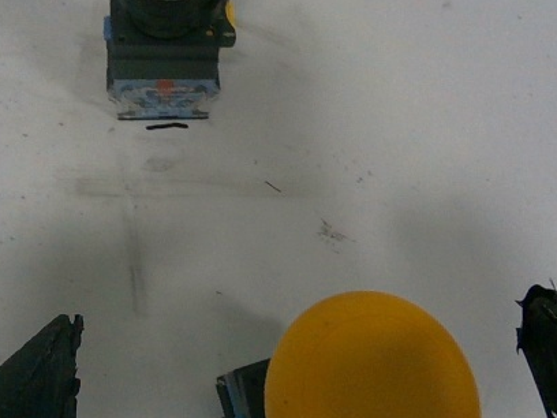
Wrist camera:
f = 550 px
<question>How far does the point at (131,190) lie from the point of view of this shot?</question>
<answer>6.9 inches</answer>
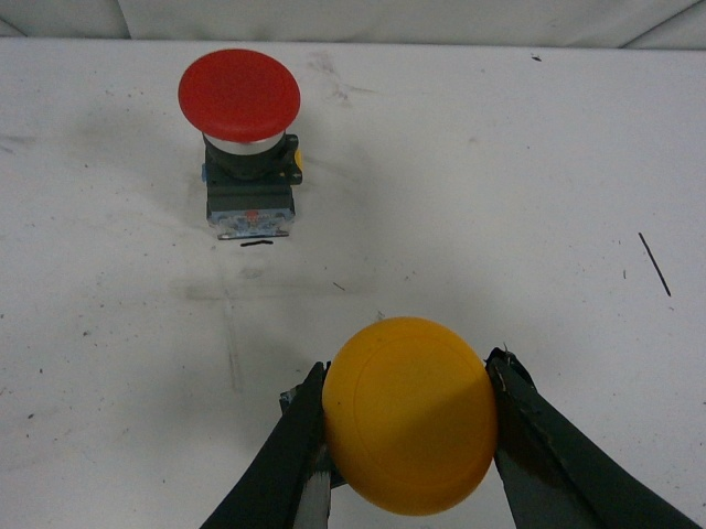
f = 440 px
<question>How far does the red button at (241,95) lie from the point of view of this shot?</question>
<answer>5.5 inches</answer>
